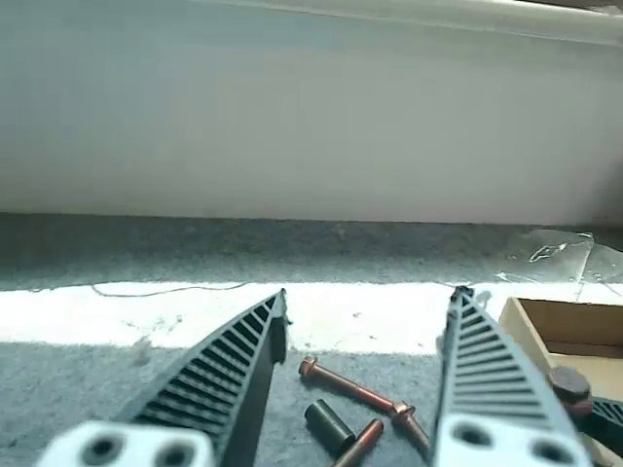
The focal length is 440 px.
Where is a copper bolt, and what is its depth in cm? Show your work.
Position in the image: (310, 370)
Edges: (301, 365), (394, 403)
Apparent size = √((394 - 301)² + (403 - 365)²) = 100 px
True size ≈ 7.4 cm
Distance from the camera = focal length · true size / apparent size = 440 · 7.4 / 100 = 32.6 cm
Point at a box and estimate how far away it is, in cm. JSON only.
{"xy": [578, 336], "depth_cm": 40.2}
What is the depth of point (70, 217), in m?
0.506
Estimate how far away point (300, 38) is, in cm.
44.2
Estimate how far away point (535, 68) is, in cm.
48.8
